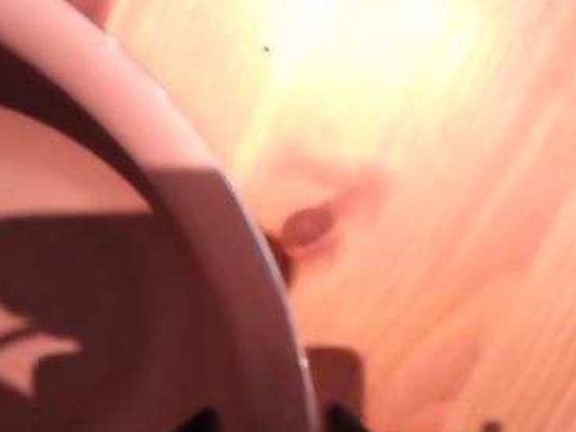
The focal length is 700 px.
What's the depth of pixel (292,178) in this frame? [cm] about 19.5 cm
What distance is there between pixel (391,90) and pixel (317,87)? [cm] about 2.0 cm
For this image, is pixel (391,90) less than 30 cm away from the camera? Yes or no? yes
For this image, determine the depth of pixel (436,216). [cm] about 20.2 cm
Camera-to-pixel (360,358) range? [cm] about 20.6 cm
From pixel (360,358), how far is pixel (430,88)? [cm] about 7.9 cm
